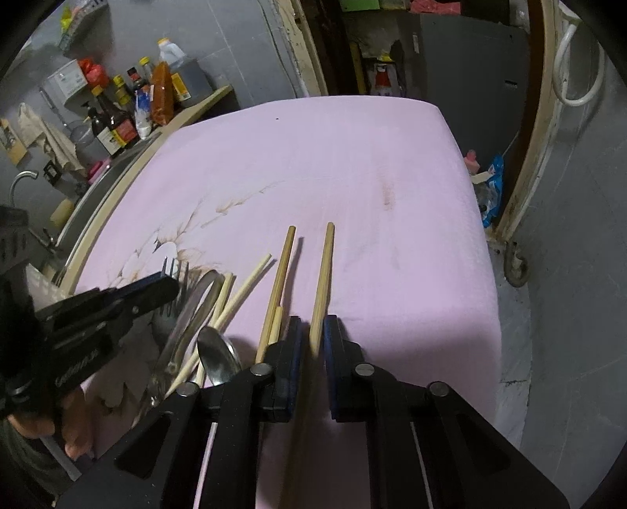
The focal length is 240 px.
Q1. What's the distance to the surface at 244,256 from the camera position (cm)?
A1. 16.3 centimetres

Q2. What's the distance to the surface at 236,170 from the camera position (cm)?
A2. 22.3 centimetres

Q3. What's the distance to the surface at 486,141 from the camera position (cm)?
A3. 76.6 centimetres

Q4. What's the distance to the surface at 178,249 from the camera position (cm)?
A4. 18.7 centimetres

